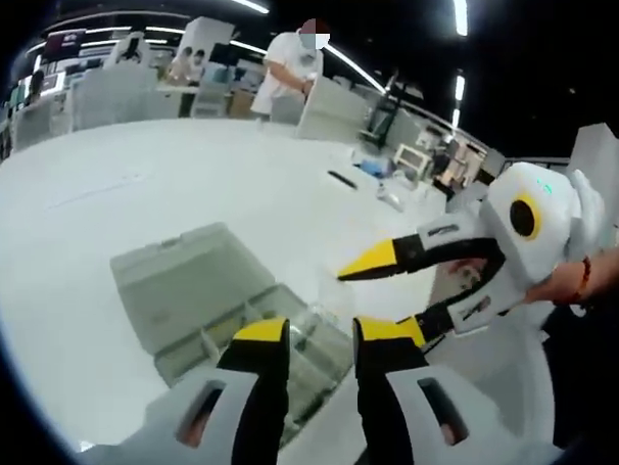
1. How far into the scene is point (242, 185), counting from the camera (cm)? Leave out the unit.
47.3
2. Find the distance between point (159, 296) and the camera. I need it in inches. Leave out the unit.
6.9
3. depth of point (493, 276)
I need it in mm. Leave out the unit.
110
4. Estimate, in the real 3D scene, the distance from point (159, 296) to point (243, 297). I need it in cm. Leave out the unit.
9.1
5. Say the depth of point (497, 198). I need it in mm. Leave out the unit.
107
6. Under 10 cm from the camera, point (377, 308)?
No
